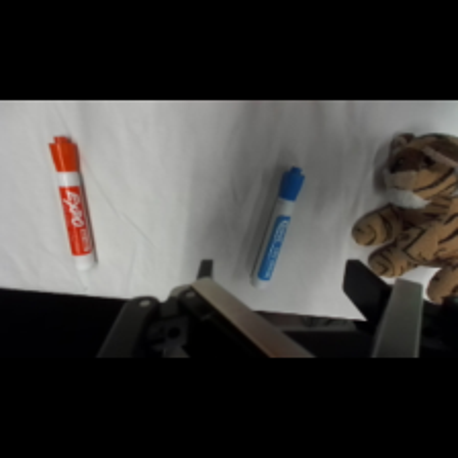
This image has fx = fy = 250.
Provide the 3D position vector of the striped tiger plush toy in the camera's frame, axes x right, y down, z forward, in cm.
(15.2, -1.9, 20.4)
